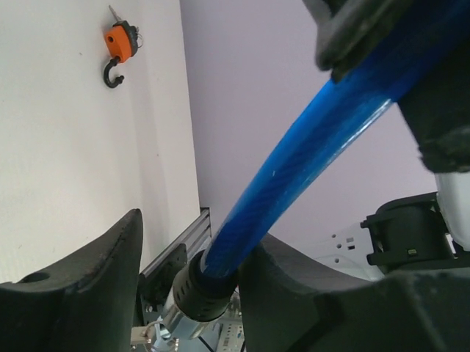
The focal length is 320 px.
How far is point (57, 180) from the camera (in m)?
0.323
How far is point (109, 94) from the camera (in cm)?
42.0
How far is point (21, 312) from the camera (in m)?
0.048
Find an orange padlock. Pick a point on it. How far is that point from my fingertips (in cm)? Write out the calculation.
Where the fingertips would meet: pixel (187, 214), depth ≈ 14.9 cm
Orange padlock: pixel (119, 41), depth ≈ 41.6 cm
Forward = object depth - fingertip depth = 41.6 - 14.9 = 26.7 cm
Right of the fingertips ≈ -9.4 cm
Down from the fingertips ≈ -19.7 cm
Distance = sqrt(forward^2 + right^2 + down^2) = sqrt(26.7^2 + (-9.4)^2 + (-19.7)^2) = 34.5 cm
